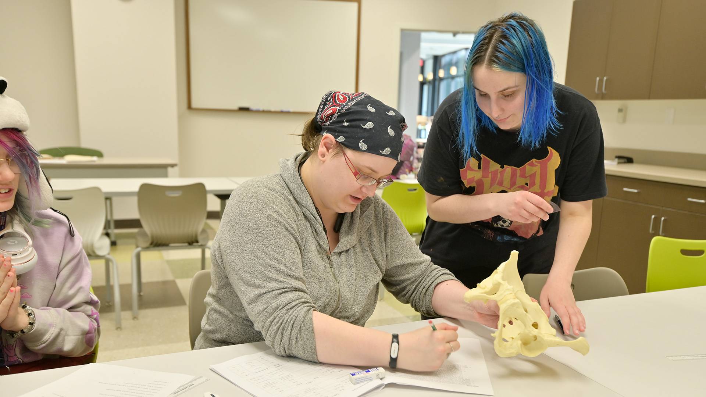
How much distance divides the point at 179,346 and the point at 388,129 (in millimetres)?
2172

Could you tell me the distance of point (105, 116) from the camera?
5.39 m

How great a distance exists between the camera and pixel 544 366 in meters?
1.14

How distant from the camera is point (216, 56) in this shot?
227 inches

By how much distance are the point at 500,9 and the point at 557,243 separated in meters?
5.74

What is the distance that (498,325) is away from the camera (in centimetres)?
111

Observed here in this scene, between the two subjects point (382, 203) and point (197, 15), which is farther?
point (197, 15)

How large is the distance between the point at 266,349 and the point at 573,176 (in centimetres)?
103

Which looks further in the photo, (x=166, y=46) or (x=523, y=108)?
(x=166, y=46)

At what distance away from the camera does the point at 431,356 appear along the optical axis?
105 centimetres

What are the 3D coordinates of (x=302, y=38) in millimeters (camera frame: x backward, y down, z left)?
(-6020, -1927, 613)

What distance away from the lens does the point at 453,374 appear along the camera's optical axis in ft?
3.54

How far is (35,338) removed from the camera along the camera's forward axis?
1.22m

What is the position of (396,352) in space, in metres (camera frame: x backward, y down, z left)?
(-1.05, 0.33, -0.09)

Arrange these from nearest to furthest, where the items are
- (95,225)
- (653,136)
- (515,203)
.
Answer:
(515,203)
(95,225)
(653,136)

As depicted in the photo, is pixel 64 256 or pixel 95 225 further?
pixel 95 225

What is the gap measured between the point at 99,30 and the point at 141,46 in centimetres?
43

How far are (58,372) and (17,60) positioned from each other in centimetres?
558

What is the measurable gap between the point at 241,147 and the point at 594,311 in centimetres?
515

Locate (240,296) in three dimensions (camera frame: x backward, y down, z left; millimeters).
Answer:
(-1104, 217, 249)

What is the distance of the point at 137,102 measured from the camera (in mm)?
5445

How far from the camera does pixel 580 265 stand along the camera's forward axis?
423cm

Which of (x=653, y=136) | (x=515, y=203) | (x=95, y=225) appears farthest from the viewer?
(x=653, y=136)
